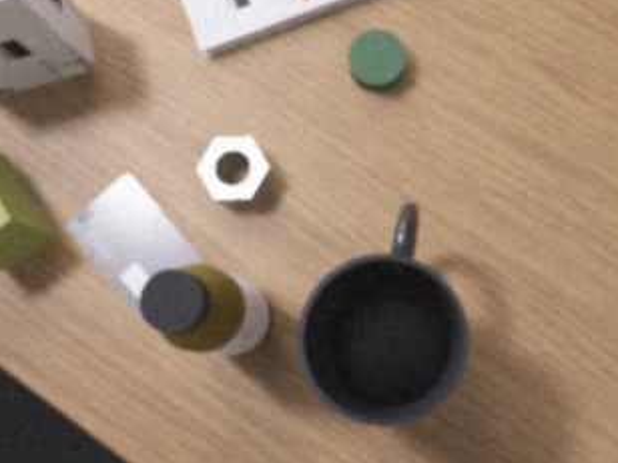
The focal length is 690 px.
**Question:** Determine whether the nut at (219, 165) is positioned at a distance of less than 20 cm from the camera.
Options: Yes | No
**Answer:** No

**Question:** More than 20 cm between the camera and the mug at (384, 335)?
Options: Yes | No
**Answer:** Yes

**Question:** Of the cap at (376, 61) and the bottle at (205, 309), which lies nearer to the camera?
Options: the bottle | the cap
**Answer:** the bottle

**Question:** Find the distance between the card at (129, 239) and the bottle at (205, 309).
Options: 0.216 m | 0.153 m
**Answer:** 0.153 m

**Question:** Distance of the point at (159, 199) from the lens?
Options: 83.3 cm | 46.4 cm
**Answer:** 46.4 cm

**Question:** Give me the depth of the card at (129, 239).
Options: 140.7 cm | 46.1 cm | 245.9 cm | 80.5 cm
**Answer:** 46.1 cm

